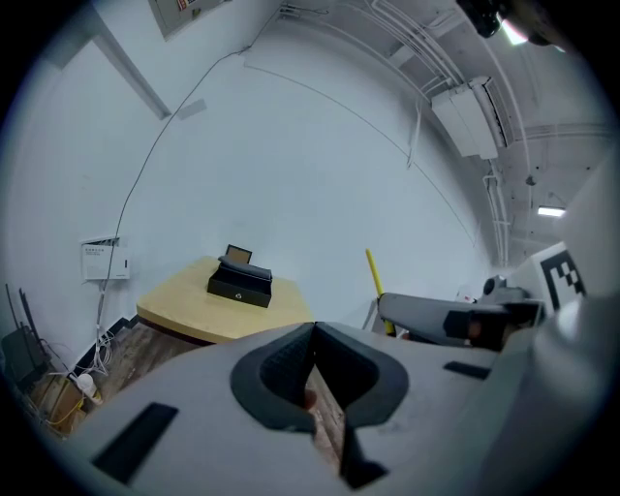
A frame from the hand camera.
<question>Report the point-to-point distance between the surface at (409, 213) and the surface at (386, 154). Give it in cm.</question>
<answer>distance from the surface at (409, 213) to the surface at (386, 154) is roughly 59.7cm</answer>
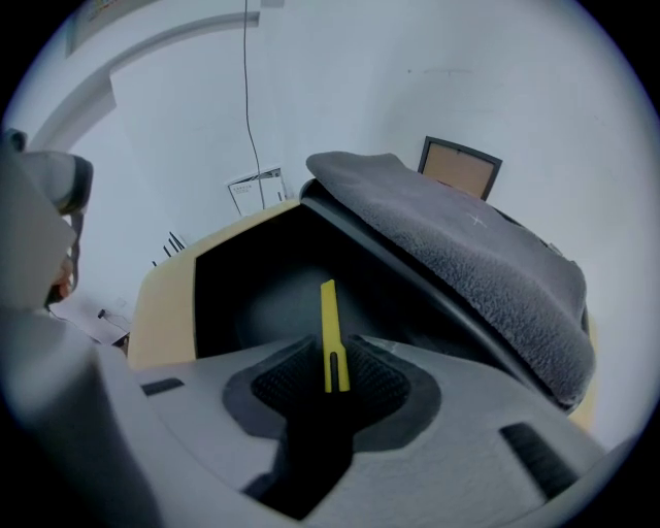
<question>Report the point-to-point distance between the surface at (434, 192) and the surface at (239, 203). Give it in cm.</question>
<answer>distance from the surface at (434, 192) to the surface at (239, 203) is roughly 87.6cm</answer>
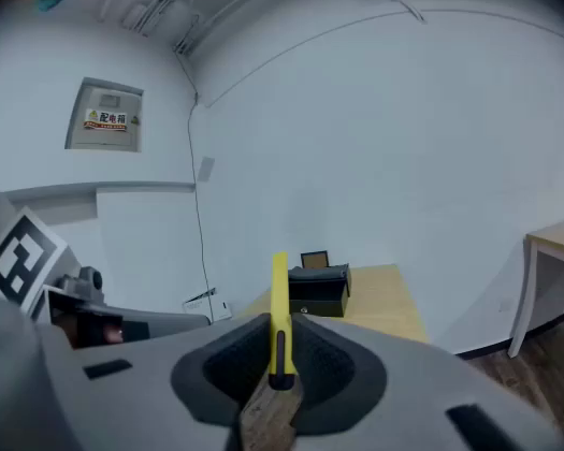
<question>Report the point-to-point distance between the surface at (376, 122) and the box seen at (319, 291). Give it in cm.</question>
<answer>distance from the surface at (376, 122) to the box seen at (319, 291) is roughly 80.4cm</answer>
